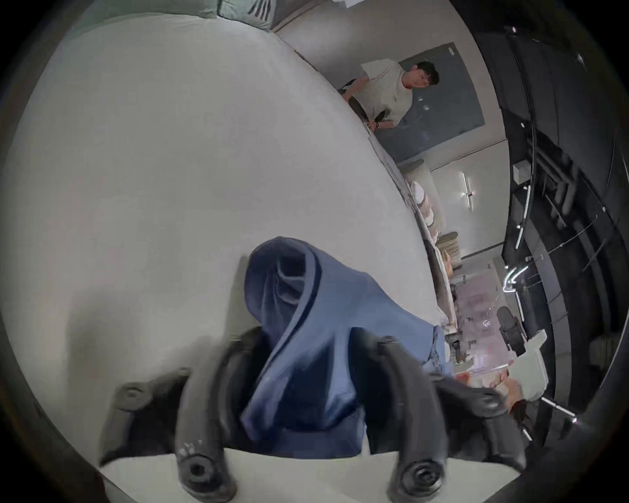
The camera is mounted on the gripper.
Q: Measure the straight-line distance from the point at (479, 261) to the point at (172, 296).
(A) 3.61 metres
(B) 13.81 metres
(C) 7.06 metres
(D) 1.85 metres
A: (C) 7.06 metres
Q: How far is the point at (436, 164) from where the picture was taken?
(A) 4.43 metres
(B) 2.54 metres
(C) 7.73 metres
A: (B) 2.54 metres
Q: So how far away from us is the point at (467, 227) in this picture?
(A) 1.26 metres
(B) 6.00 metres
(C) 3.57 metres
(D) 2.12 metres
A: (C) 3.57 metres
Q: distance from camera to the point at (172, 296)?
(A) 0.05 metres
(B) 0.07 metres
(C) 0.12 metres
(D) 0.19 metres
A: (B) 0.07 metres
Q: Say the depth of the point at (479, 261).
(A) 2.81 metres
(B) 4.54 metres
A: (B) 4.54 metres
